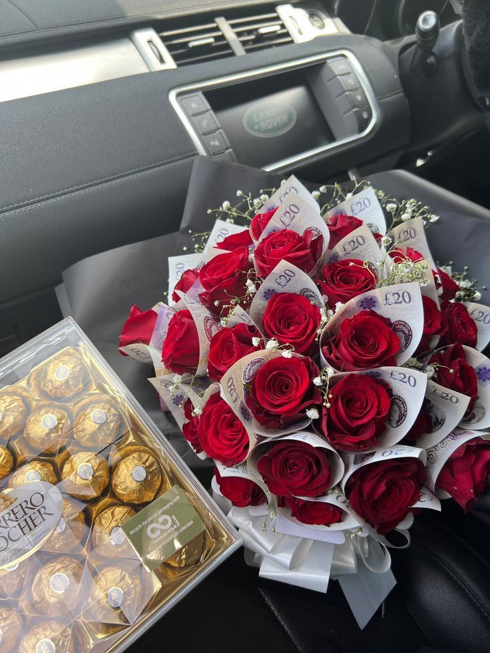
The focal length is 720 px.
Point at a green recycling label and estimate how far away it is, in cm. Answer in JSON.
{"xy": [163, 527], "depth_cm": 37.4}
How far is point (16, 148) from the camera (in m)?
0.475
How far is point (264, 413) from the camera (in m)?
0.347
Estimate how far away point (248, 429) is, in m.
0.347
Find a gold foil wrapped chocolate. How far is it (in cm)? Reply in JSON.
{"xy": [56, 588], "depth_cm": 36.5}
